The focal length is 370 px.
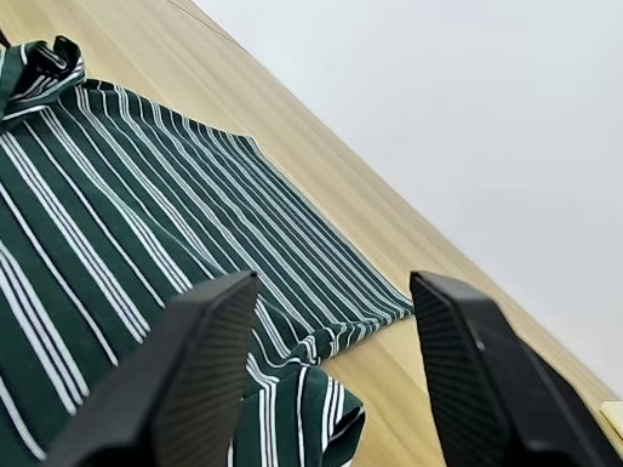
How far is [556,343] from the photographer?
0.613m

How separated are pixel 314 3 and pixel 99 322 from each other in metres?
0.767

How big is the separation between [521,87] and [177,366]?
70.2 cm

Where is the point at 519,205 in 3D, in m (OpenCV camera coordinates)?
(0.342, -0.045, 0.628)

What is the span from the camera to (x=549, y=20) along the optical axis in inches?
22.75

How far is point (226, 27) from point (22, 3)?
52.1 centimetres

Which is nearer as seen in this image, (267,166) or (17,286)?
(17,286)

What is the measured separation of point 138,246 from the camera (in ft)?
0.747

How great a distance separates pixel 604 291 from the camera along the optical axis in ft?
1.925

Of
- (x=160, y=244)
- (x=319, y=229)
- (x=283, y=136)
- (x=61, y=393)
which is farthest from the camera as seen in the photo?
(x=283, y=136)

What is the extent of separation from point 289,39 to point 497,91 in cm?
41.7

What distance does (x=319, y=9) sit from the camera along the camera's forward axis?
74.6 cm

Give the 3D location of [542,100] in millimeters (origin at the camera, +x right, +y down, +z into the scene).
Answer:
(358, -206, 600)

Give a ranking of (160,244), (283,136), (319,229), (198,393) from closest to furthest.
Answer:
(198,393) → (160,244) → (319,229) → (283,136)

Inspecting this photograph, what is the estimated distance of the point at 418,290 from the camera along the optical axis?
0.307ft

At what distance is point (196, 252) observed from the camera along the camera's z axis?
0.856ft

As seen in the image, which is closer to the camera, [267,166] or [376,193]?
[267,166]

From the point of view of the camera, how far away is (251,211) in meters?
0.358

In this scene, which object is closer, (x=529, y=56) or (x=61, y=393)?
(x=61, y=393)

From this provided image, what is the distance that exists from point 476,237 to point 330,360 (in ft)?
1.591

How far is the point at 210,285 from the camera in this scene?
0.278 ft

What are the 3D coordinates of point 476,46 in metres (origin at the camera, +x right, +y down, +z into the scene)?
(0.270, -0.305, 0.632)

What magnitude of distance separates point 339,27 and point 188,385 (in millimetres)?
795
